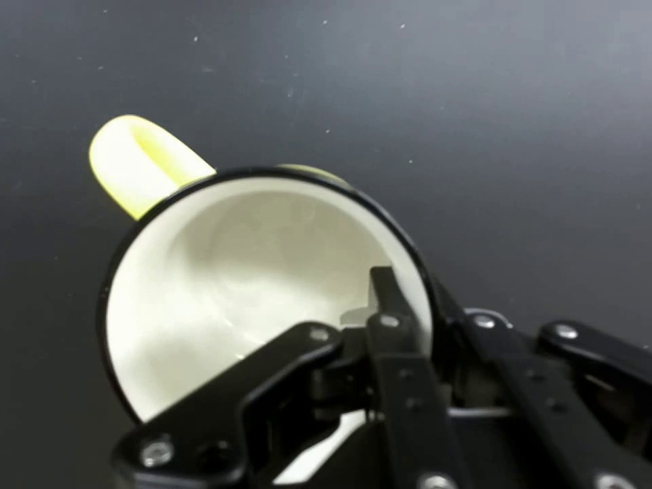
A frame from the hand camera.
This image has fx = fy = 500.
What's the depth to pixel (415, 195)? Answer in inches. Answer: 11.1 in
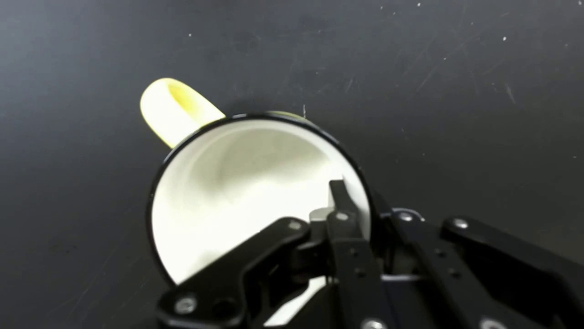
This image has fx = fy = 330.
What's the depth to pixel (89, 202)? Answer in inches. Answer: 8.8 in
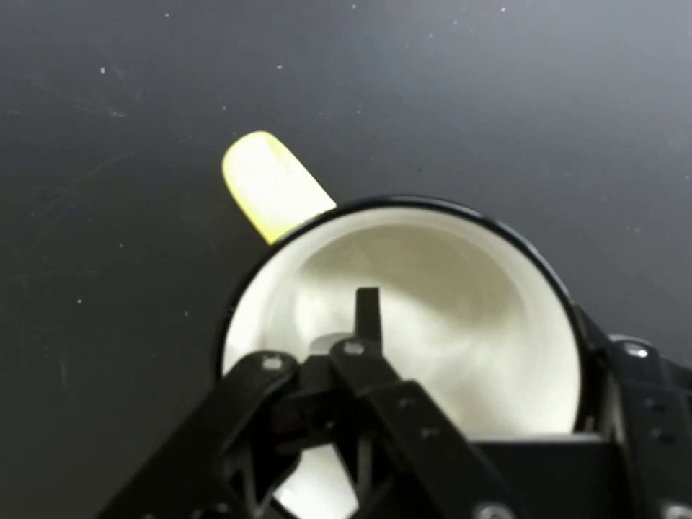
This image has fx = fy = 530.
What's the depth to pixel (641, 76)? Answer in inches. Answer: 7.8 in
